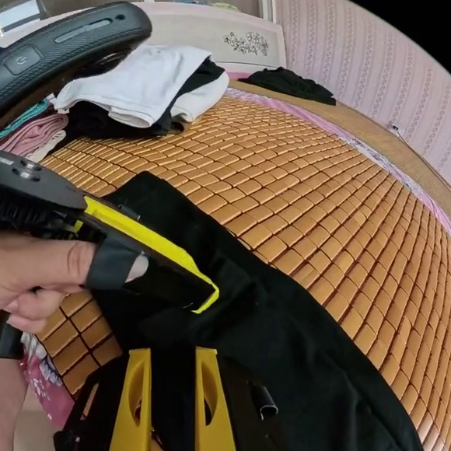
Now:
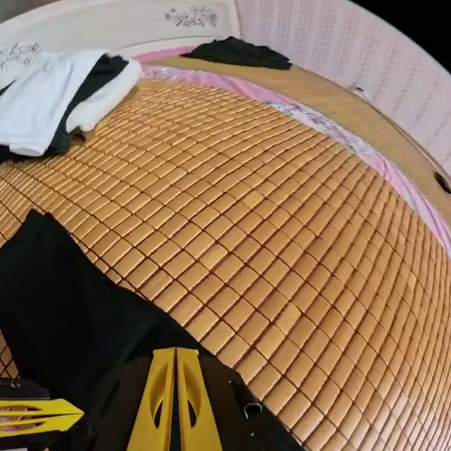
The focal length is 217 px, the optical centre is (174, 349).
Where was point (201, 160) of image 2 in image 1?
[308, 173]
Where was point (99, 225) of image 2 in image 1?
[227, 205]
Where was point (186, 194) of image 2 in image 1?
[306, 200]
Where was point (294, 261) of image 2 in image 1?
[397, 279]
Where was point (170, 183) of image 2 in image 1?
[289, 187]
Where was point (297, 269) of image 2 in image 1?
[400, 286]
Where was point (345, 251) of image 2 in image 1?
[424, 276]
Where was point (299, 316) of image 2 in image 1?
[408, 327]
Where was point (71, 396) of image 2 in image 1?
hidden
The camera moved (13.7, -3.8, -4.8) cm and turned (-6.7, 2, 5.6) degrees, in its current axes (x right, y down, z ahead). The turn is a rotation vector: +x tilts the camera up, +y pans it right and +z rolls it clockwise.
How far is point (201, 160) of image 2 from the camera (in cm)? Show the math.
Same point in image 1: (308, 173)
Lens distortion: too large to triangulate
Estimated depth ~ 25.9 cm
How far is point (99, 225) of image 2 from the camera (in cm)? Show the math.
Same point in image 1: (227, 205)
Lens distortion: too large to triangulate
Estimated depth ~ 24.9 cm
